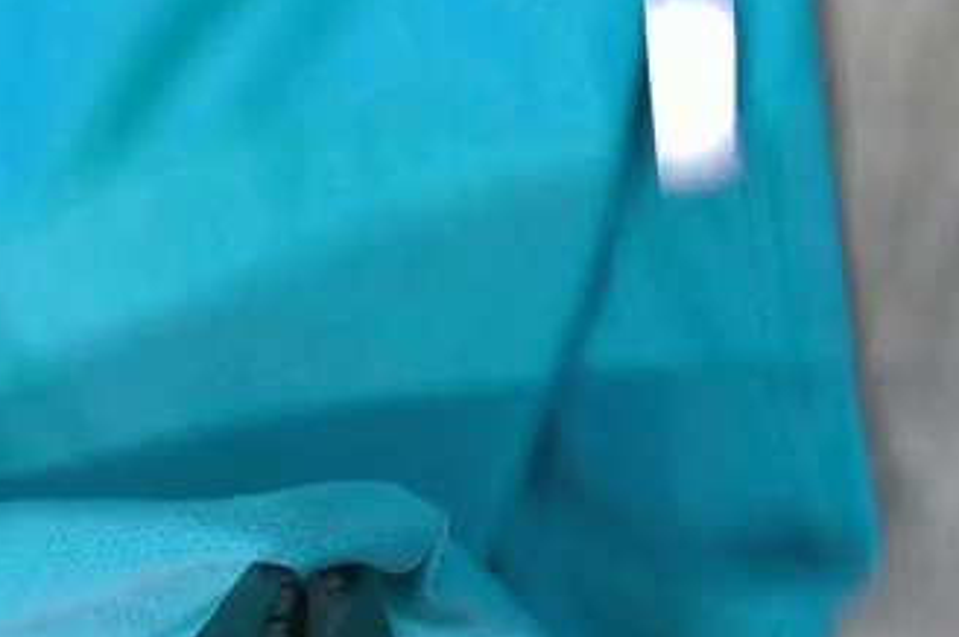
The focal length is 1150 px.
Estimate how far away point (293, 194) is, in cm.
21.0
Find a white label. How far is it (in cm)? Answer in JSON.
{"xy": [688, 1], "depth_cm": 17.4}
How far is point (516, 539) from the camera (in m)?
0.21
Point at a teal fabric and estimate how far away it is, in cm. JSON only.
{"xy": [7, 185], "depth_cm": 23.2}
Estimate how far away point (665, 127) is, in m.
0.18
